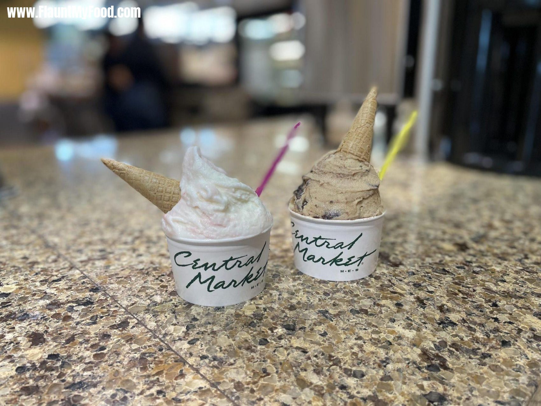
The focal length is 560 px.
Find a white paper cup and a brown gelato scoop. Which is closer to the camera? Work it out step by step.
White paper cup: pixel (220, 268), depth ≈ 45.8 cm
Brown gelato scoop: pixel (343, 176), depth ≈ 50.8 cm
Depths: 45.8 < 50.8
Closer to the camera: white paper cup
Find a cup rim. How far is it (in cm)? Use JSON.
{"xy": [217, 241], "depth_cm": 44.2}
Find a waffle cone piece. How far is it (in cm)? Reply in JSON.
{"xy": [148, 184], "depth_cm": 47.4}
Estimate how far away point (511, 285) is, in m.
0.525
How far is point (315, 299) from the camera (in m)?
0.494
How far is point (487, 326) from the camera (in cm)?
45.5
